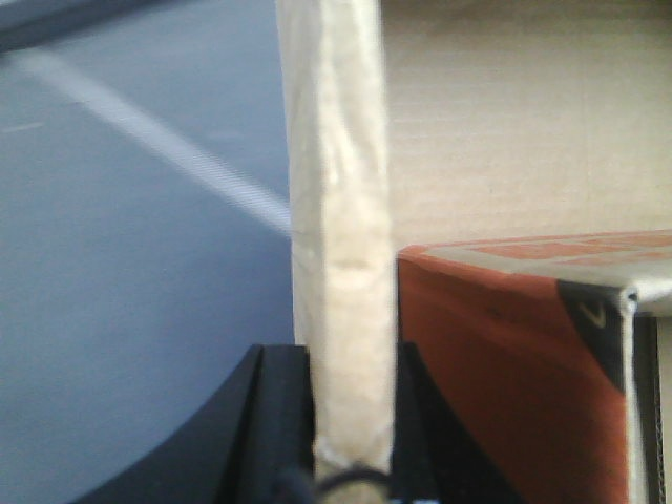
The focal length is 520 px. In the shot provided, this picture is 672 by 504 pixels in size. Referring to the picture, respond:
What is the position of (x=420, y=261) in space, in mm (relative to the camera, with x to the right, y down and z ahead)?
(34, 11, 179)

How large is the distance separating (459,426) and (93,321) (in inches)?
18.87

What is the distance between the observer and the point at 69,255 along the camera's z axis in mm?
548

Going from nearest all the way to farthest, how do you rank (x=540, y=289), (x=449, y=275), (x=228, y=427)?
(x=228, y=427), (x=540, y=289), (x=449, y=275)

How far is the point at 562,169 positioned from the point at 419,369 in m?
0.208

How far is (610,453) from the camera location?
0.345 ft

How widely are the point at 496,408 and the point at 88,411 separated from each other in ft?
1.310

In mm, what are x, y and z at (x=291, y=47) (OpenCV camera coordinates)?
(-8, -43, 124)

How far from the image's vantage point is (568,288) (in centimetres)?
10.6

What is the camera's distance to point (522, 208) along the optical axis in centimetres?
26.4

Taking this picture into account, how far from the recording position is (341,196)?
3.44 inches

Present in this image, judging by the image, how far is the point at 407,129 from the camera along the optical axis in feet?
0.855

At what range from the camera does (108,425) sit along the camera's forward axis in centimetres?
43.6

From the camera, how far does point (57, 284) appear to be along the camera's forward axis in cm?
52.1

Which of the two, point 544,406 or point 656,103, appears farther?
point 656,103

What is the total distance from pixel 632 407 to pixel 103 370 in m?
0.454

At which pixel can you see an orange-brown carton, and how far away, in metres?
(503, 357), 0.128 metres

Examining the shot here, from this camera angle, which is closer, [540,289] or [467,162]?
[540,289]
